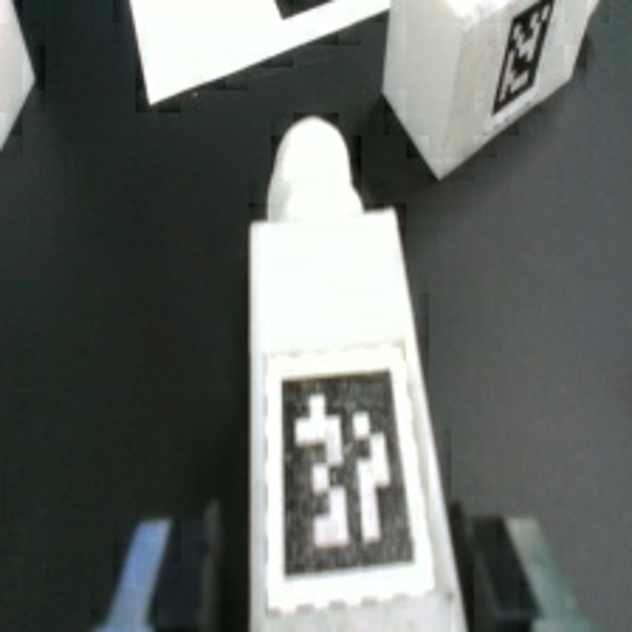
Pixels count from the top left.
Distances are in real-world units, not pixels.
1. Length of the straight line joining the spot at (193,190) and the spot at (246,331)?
3.6 cm
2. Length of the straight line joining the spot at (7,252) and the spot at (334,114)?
10.1 cm
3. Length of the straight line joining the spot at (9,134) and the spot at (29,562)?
9.1 cm
